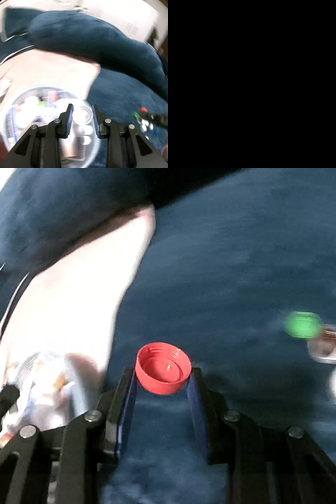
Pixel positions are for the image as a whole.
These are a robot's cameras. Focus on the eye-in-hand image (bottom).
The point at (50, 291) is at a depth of 49.5 cm.
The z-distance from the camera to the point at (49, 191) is 33.9 cm.
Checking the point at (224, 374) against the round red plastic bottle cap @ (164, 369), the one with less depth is the round red plastic bottle cap @ (164, 369).
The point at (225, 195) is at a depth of 33.6 cm.
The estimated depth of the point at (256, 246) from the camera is 27.5 cm.
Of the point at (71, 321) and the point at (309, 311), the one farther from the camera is the point at (71, 321).
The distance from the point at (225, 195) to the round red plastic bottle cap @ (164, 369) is 36.9 cm.
